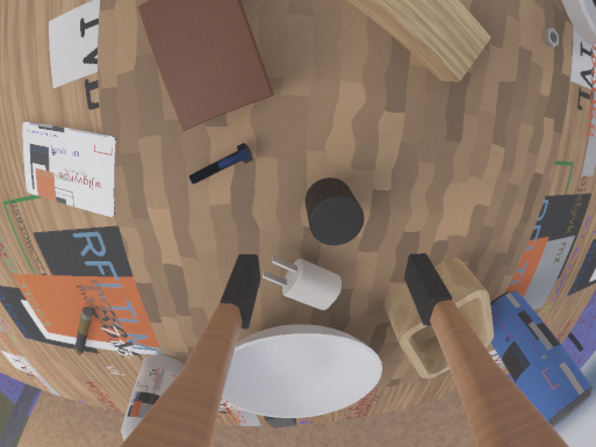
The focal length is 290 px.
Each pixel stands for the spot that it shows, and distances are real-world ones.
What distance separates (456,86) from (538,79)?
0.254 ft

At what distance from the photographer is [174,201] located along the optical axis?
0.159 meters

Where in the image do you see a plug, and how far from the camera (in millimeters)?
[307, 282], 167 millimeters

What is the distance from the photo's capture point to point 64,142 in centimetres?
13.3

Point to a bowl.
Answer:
[300,372]

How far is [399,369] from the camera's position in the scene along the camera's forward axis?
0.853 ft

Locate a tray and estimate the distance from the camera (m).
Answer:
(426, 338), 0.233 m

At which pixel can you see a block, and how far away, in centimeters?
(205, 48), 9.7 centimeters

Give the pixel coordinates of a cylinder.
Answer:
(332, 211)

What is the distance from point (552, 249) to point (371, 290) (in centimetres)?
20.1

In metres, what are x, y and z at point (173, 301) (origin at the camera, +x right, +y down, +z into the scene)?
(-0.093, 0.059, 0.196)

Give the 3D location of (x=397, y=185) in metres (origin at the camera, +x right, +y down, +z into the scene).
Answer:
(0.060, -0.023, 0.163)

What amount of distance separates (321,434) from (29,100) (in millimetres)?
634

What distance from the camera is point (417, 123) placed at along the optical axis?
0.477ft

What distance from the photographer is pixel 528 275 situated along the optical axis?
21.7 centimetres

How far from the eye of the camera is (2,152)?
0.129 m

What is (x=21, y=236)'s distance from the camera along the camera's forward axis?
0.163 m

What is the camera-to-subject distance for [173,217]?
164 mm

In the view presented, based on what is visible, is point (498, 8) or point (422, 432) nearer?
point (498, 8)

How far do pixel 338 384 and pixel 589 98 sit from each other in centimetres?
34.5

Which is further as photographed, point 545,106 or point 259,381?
point 259,381

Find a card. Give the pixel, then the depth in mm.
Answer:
[70,166], 141 mm
